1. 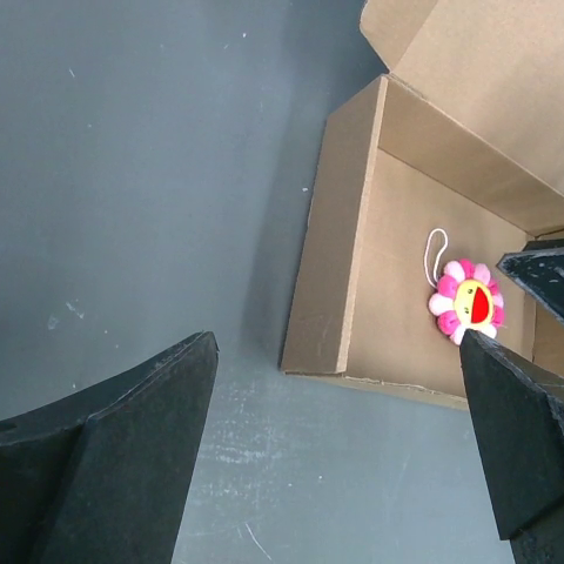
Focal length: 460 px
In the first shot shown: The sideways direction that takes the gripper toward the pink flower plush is right.
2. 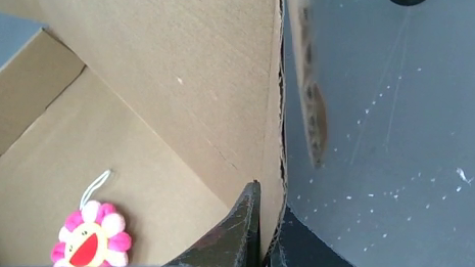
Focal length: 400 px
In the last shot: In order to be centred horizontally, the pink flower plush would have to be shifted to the right.
